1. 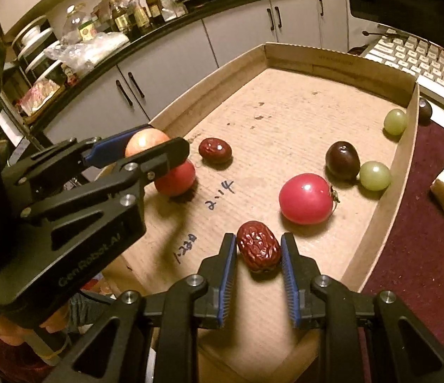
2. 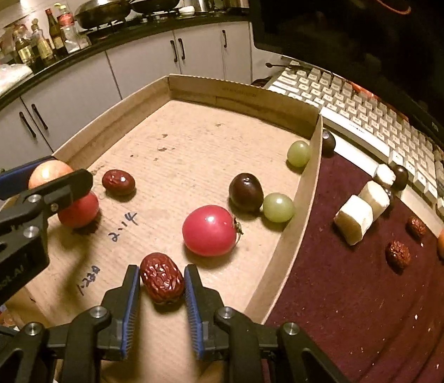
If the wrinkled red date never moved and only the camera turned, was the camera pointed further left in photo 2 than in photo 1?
No.

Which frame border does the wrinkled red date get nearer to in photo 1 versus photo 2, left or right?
Right.

